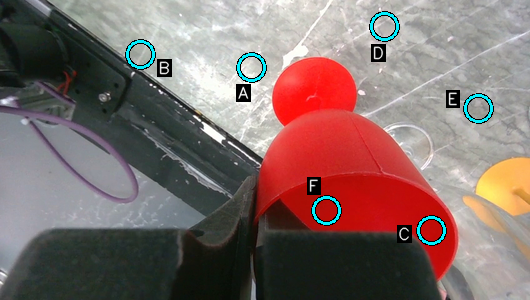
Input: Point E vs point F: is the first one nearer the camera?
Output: no
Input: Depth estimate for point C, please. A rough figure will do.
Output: 117 millimeters
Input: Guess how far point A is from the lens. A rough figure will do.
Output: 303 millimeters
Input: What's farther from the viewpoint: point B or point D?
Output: point B
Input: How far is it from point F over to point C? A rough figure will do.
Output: 50 millimeters
